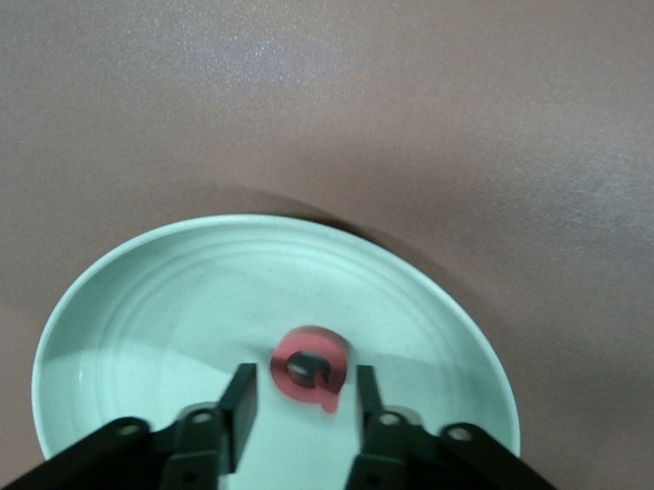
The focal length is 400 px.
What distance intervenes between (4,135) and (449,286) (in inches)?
7.55

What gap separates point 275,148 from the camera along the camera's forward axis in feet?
0.497

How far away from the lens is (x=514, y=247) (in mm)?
153

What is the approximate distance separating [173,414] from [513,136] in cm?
19.1

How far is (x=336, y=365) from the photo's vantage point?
0.163m

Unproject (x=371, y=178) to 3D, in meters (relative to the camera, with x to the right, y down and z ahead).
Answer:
(0.016, -0.027, 0.151)

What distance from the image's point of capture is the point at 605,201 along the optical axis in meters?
0.145

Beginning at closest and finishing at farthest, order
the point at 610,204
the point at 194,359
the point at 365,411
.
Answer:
the point at 365,411, the point at 610,204, the point at 194,359

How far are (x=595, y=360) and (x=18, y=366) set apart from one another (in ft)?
0.883

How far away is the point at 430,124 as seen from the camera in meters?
0.143

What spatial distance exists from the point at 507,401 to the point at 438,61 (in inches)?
4.87

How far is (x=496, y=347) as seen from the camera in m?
0.167

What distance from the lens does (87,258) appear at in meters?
0.174

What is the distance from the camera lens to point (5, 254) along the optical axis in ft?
0.583

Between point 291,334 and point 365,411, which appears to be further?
point 291,334

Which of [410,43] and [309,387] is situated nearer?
[410,43]

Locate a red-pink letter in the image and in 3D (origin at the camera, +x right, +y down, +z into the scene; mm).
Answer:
(310, 365), at (-8, 49, 167)

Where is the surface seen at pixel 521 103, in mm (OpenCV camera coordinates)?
(67, -51, 138)
